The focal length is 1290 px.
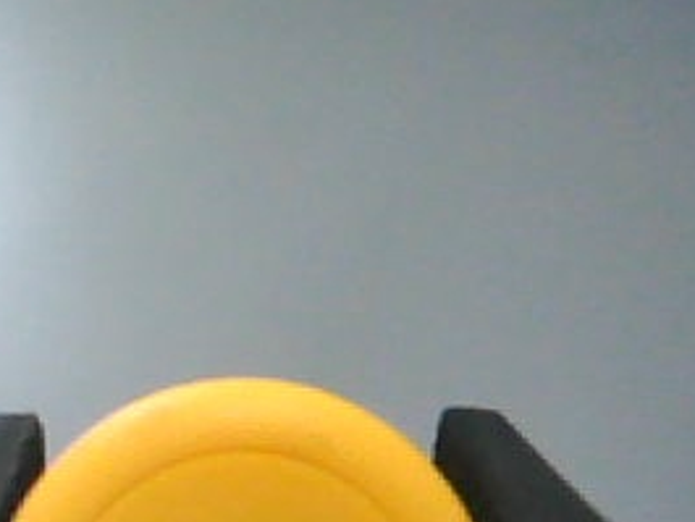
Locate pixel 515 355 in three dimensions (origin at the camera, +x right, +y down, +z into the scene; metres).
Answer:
(0.216, 0.122, 1.718)

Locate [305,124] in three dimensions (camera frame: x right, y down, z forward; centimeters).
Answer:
(-7.0, -22.8, 215.1)

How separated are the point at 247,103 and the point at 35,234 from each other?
487 mm

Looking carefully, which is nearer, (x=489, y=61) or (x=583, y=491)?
(x=583, y=491)

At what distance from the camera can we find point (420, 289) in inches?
71.47

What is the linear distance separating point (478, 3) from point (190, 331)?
110.9 cm

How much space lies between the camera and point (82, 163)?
2041 millimetres

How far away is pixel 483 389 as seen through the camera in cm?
166.1

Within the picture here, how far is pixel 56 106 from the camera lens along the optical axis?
7.178 feet

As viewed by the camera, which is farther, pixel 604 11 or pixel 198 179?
pixel 604 11

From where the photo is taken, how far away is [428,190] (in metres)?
2.008

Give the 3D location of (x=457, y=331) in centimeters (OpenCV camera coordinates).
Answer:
(14.4, 9.3, 174.4)

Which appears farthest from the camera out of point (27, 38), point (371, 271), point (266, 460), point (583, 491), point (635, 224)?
point (27, 38)

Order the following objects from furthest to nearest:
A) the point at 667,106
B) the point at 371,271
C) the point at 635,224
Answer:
1. the point at 667,106
2. the point at 635,224
3. the point at 371,271

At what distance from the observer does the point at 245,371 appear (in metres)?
1.652

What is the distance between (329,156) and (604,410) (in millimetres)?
657

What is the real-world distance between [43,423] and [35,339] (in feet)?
0.521

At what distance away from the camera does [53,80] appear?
225.3 cm

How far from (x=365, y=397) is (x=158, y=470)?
5.033 feet

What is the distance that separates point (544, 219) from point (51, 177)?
763 mm

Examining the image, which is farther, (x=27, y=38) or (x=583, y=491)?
(x=27, y=38)

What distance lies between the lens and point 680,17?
8.204 ft

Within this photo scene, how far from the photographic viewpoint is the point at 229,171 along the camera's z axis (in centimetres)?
203.1
